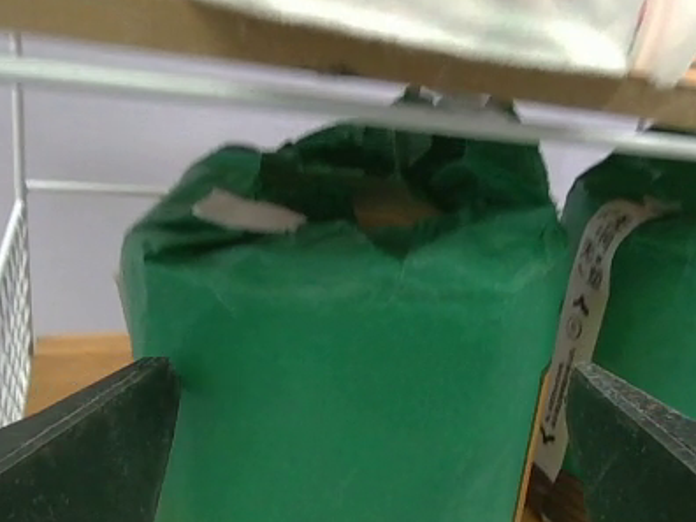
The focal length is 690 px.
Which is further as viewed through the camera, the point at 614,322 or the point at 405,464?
the point at 614,322

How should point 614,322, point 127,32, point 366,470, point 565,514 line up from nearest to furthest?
1. point 127,32
2. point 366,470
3. point 614,322
4. point 565,514

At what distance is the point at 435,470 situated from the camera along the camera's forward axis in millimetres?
161

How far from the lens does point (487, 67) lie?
11.2 centimetres

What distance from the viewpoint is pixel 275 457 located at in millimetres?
151

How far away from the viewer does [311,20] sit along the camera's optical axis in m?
0.092

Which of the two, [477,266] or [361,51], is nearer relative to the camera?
[361,51]

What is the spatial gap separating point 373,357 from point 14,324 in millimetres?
165

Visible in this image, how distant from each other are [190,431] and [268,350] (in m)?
0.030

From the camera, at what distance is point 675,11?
4.56 inches

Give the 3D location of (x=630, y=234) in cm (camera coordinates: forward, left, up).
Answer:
(20.7, -8.7, 0.8)

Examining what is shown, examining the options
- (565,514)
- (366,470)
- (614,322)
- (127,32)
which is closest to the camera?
(127,32)

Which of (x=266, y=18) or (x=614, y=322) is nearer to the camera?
(x=266, y=18)

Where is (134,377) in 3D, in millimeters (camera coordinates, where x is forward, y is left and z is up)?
(135, 41, -23)

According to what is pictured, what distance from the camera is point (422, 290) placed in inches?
5.63

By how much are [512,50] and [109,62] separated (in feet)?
0.184

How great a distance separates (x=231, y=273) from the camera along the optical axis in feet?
0.467

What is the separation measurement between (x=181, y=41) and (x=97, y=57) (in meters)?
0.012

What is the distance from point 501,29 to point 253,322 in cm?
7.6

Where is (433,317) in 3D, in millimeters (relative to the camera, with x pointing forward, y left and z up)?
(145, -18, -12)

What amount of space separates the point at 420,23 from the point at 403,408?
3.48 inches

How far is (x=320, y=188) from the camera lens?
17.3cm

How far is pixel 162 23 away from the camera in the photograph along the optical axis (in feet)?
0.321
